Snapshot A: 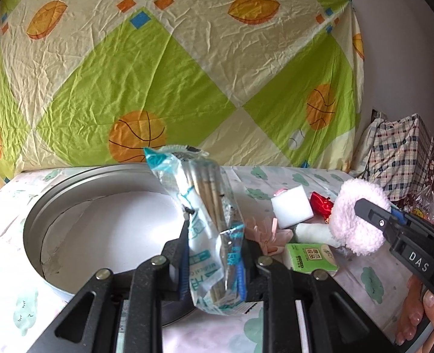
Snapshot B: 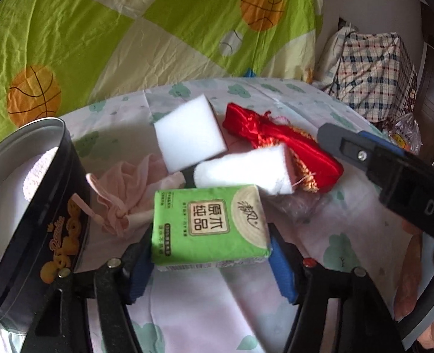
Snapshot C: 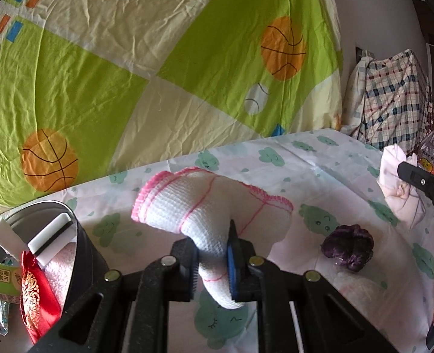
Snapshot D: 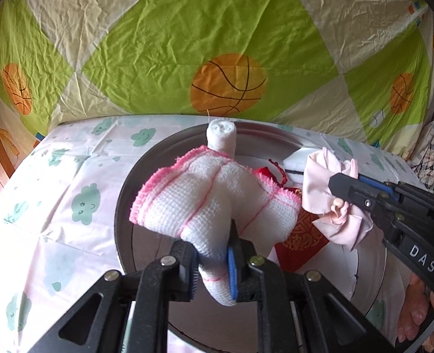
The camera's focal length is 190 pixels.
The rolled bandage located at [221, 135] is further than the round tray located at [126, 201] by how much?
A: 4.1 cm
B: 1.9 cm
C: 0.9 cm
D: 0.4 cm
A: 4.1 cm
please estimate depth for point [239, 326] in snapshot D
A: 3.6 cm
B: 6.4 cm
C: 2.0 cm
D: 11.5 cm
D: 11.5 cm
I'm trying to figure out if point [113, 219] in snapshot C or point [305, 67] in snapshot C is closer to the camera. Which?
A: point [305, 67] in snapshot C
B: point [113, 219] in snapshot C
B: point [113, 219] in snapshot C
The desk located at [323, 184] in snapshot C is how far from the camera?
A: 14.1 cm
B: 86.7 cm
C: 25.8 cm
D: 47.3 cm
C: 25.8 cm
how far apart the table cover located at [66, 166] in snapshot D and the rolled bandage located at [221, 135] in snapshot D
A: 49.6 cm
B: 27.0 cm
B: 27.0 cm
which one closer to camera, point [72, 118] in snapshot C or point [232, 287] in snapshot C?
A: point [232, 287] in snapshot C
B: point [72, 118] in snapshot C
A: point [232, 287] in snapshot C
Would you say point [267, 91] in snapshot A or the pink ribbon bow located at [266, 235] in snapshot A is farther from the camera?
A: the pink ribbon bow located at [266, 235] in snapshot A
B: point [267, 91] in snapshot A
B: point [267, 91] in snapshot A
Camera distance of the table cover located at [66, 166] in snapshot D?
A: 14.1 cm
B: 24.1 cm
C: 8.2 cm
B: 24.1 cm
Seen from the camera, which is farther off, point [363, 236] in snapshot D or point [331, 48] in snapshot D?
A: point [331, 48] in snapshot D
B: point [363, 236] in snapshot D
A: point [331, 48] in snapshot D
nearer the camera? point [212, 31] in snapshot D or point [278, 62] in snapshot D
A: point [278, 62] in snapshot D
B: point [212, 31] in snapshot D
B: point [212, 31] in snapshot D
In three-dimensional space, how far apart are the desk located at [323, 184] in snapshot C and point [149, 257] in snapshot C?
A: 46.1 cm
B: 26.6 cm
B: 26.6 cm
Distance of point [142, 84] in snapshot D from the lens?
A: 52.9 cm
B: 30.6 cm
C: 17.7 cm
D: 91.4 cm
B: 30.6 cm
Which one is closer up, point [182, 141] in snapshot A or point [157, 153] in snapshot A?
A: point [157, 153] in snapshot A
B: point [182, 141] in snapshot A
A: point [157, 153] in snapshot A
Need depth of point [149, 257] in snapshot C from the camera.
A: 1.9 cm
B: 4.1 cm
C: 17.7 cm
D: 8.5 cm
C: 17.7 cm
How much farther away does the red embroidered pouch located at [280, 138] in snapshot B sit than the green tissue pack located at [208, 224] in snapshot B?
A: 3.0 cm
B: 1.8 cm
A: 3.0 cm
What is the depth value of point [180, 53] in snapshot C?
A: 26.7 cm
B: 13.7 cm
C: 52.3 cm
A: 26.7 cm
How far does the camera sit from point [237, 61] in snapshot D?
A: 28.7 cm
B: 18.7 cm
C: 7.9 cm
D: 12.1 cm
A: 28.7 cm
